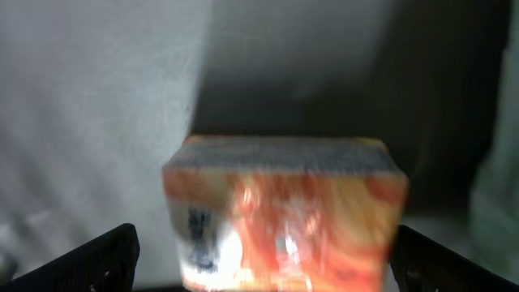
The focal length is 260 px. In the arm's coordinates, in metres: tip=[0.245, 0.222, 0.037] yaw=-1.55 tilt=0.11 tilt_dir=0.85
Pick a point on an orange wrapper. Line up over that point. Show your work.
Orange wrapper: at (285, 203)
Spot straight below the gripper: (258, 239)
Error right in the picture ≈ 0.009 m
Error up in the picture ≈ 0.023 m
Picture right, in the arm's axes = (cos(yaw), sin(yaw)) = (cos(-1.55), sin(-1.55)) = (0.021, -1.000)
Picture up, in the arm's axes = (-sin(yaw), cos(yaw)) = (1.000, 0.021)
Move = error right × picture right + error up × picture up = 0.009 × (0.021, -1.000) + 0.023 × (1.000, 0.021) = (0.023, -0.009) m
Target = tip + move = (0.245, 0.222) + (0.023, -0.009) = (0.268, 0.213) m
Length of the move = √(0.023² + (-0.009)²) = 0.025 m
Lined up already (within 0.02 m)? 0.025 ≥ 0.02, so no
